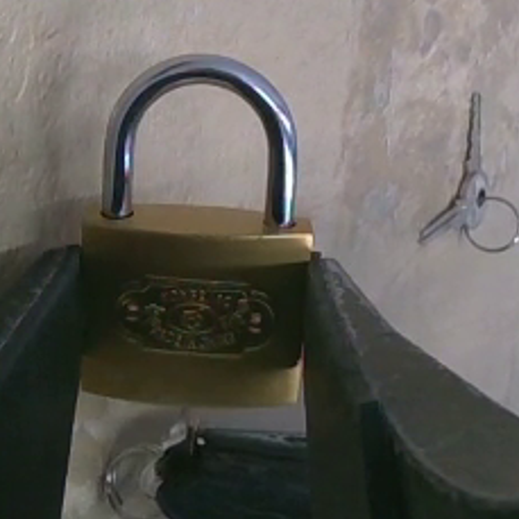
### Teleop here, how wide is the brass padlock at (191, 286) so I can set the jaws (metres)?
Maybe 0.036 m.

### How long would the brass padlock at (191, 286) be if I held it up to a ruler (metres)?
Probably 0.057 m.

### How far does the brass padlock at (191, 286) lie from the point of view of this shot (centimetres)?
The depth is 14.0 cm.

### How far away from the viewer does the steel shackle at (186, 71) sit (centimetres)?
It's about 13.8 cm away.

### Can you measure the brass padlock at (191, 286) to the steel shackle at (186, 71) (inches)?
roughly 1.3 in

